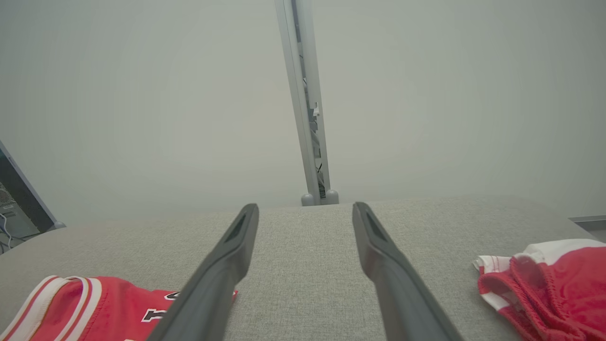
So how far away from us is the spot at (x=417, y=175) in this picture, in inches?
The spot at (x=417, y=175) lies at roughly 25.9 in from the camera.
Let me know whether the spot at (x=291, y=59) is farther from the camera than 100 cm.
No
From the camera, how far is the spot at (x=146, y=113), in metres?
From the lens, the spot at (x=146, y=113) is about 0.652 m away.
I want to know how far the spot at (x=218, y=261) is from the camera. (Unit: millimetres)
Relative to the camera, the spot at (x=218, y=261) sits at a depth of 76 mm.
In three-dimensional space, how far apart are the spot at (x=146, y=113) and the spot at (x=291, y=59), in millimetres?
A straight line from the spot at (x=146, y=113) to the spot at (x=291, y=59) would be 436 mm long.
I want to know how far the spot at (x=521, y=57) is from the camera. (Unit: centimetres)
The distance from the camera to the spot at (x=521, y=57) is 50.1 cm.
